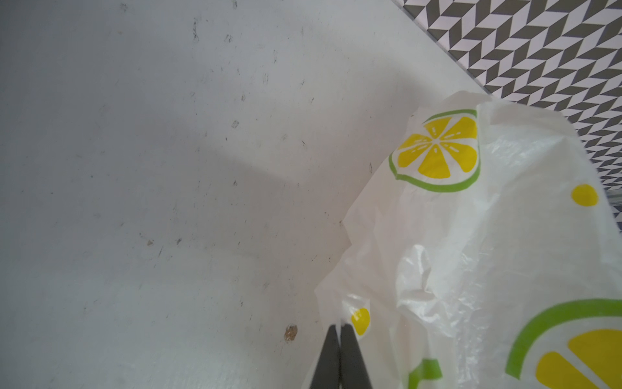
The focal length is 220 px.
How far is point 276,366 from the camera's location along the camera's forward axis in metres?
0.167

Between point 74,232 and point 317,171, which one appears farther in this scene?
point 317,171

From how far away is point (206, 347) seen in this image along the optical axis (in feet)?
0.487

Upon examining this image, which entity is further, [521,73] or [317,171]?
[521,73]

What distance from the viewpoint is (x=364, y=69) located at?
261 mm

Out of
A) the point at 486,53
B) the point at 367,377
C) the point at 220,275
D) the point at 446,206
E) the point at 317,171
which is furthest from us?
the point at 486,53

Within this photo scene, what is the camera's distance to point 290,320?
176 millimetres

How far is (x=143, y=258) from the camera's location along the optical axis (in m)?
0.139

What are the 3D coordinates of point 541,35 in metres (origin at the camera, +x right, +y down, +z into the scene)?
(0.302, -0.223, 0.304)

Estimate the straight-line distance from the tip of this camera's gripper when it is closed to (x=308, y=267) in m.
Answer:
0.096

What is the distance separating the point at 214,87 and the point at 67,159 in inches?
3.97

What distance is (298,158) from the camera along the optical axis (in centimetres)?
20.0

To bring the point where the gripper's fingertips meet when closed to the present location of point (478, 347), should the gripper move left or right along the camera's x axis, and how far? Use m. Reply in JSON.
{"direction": "right", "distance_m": 0.094}

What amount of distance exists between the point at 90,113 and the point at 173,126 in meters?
0.043

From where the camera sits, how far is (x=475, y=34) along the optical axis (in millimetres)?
319

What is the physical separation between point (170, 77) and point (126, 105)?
0.117 ft

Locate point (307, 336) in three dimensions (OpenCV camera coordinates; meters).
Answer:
(-0.014, 0.103, 0.180)

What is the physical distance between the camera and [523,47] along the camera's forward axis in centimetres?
32.1

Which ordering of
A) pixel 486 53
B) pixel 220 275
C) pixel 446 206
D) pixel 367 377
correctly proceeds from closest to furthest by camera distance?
pixel 367 377 < pixel 446 206 < pixel 220 275 < pixel 486 53

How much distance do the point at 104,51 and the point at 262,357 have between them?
226 mm

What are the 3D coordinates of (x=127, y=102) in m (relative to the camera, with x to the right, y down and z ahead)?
(-0.133, -0.065, 0.146)

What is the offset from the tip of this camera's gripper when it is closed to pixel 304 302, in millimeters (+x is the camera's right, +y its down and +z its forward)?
(-16, 27, 90)

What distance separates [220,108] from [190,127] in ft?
0.090

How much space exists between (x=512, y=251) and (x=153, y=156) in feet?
0.802

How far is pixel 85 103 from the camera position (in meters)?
0.136

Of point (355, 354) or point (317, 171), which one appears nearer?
point (355, 354)

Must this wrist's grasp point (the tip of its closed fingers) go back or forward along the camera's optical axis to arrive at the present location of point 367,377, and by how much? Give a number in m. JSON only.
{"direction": "back", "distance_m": 0.031}
